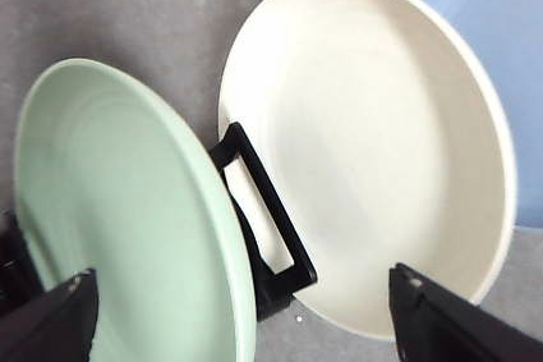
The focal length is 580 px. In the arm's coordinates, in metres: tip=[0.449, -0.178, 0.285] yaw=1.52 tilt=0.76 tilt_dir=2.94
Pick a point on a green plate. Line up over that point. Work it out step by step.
Green plate: at (123, 196)
Where the gripper would land: (201, 346)
Error right in the image ≈ -0.042 m
Error up in the image ≈ 0.077 m
Image right, in the arm's axes = (cos(yaw), sin(yaw)) = (cos(1.52), sin(1.52)) = (0.051, 0.999)
Image up, in the arm's axes = (-sin(yaw), cos(yaw)) = (-0.999, 0.051)
Move = error right * image right + error up * image up = -0.042 * (0.051, 0.999) + 0.077 * (-0.999, 0.051) = (-0.079, -0.038) m
Goal = tip + move = (0.449, -0.178) + (-0.079, -0.038) = (0.370, -0.216) m
Length of the move = sqrt((-0.079)^2 + (-0.038)^2) = 0.088 m
Lined up already (within 0.02 m)? 0.088 >= 0.02, so no
